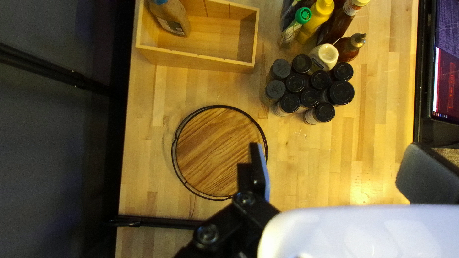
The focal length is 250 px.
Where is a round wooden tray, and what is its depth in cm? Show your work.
Pixel: (215, 132)
Edges: (183, 184), (248, 114)
Apparent span = √((248 - 183)² + (184 - 114)²) = 96 px
True span ≈ 24.5 cm
Depth = focal length × true span / apparent span = 250 × 24.5 / 96 = 63.8 cm
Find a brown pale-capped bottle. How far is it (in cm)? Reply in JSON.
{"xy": [348, 45], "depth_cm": 53.6}
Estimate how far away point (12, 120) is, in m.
0.519
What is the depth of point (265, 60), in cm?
67.6
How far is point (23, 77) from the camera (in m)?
0.540
